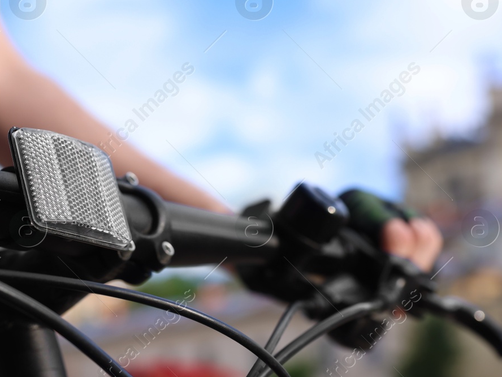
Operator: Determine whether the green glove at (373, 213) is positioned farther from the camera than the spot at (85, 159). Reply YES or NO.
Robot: YES
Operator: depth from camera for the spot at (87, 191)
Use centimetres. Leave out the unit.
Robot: 47.5
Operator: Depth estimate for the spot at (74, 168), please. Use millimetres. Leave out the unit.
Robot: 475
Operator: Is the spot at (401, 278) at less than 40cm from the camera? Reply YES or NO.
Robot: NO
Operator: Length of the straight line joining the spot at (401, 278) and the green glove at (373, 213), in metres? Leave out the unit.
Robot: 0.046
